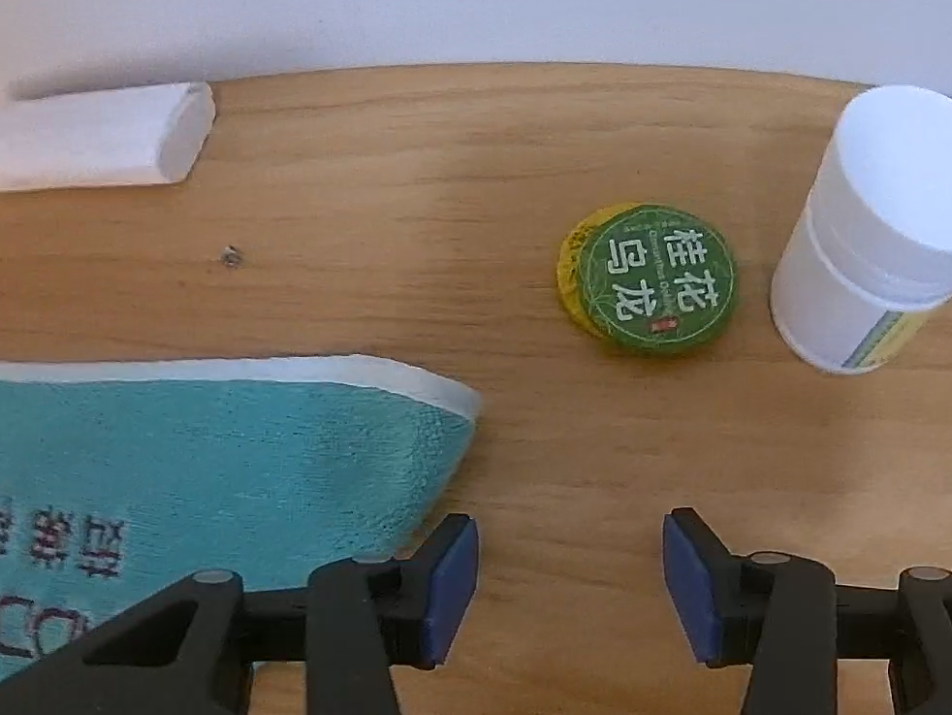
Operator: Width of the green-lidded tin please. Use meters. Digits only.
Robot: 0.045
Operator: Depth estimate for the white bottle, please. Use meters. Digits only.
Robot: 0.112
Operator: Camera distance of the green-lidded tin? Use meters. Digits only.
Robot: 0.172
